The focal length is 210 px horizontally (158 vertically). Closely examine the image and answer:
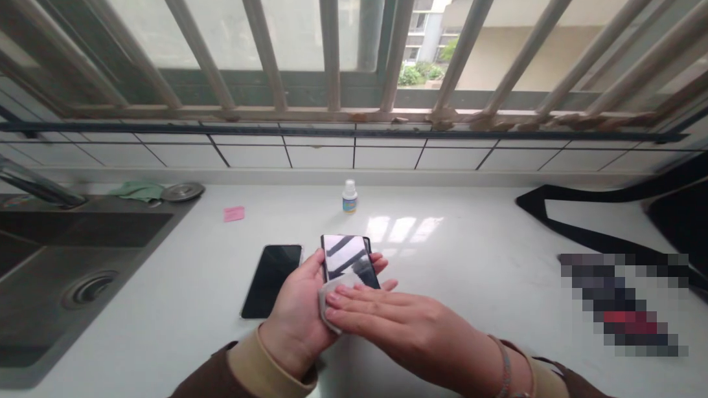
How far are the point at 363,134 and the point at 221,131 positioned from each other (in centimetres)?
28.4

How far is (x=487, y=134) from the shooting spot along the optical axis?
1.410 ft

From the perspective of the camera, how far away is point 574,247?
0.407 meters

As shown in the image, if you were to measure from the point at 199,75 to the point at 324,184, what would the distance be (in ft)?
1.075

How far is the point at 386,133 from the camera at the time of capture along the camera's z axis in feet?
1.384

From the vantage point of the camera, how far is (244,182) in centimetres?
49.9

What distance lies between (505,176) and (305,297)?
21.87 inches

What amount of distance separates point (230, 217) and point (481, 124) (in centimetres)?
57.2

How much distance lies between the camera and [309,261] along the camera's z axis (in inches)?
10.52

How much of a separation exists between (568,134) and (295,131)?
546 mm

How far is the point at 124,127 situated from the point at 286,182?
1.104 feet

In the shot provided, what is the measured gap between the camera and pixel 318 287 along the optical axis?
0.236m

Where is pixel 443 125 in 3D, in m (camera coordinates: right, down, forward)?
(0.171, -0.188, 0.408)

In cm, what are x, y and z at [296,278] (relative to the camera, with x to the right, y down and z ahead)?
(-6.7, 12.4, 23.9)

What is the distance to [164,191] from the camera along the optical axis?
47.7cm

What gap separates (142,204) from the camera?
1.528 feet

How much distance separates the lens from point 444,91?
1.229ft

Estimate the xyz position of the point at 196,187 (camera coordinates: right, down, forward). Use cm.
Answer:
(-38.3, -3.8, 49.6)
